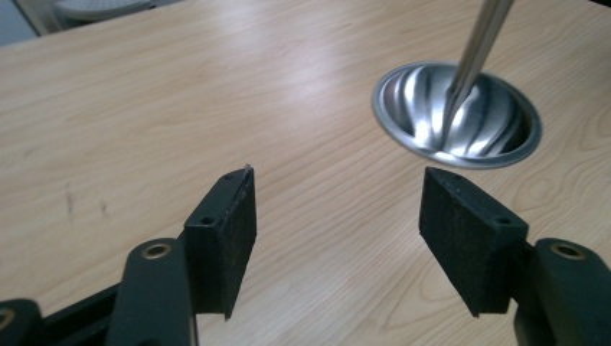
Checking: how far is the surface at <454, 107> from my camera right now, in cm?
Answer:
26.7 cm
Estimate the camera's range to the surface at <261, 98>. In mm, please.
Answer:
293 mm
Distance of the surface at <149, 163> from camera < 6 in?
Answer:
No
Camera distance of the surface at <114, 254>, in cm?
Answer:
19.6 cm
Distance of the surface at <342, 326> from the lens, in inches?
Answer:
6.7 in
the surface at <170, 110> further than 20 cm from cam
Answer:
Yes
